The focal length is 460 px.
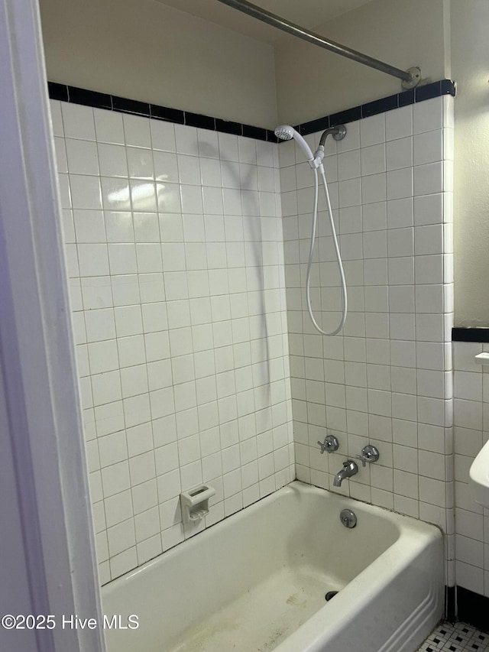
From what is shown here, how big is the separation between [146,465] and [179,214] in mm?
988

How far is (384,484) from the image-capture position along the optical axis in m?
2.02

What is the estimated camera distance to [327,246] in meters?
2.08

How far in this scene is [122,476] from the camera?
1.71 metres

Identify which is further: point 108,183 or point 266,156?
point 266,156

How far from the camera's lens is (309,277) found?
2041 mm

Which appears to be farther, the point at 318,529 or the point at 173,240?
the point at 318,529

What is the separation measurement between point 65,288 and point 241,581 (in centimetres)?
195

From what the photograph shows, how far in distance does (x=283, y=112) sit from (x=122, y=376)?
1.44 metres

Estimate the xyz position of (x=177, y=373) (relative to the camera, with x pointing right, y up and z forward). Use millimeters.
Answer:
(-269, -191, 1857)

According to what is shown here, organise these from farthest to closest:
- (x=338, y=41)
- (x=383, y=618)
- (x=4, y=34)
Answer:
(x=338, y=41) > (x=383, y=618) > (x=4, y=34)

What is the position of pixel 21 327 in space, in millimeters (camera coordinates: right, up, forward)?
(-218, -1, 451)

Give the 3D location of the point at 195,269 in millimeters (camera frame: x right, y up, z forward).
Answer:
(-199, 232, 1895)

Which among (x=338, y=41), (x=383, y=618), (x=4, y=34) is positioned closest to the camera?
(x=4, y=34)

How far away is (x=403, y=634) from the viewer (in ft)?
5.59

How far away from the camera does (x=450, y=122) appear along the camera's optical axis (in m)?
1.71

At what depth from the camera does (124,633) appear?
1641 millimetres

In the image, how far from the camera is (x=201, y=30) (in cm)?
188

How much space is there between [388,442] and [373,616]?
2.22ft

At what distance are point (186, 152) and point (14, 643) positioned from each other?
1.71 metres

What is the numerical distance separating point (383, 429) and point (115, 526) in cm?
115

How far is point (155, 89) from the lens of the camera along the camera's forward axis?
5.76ft
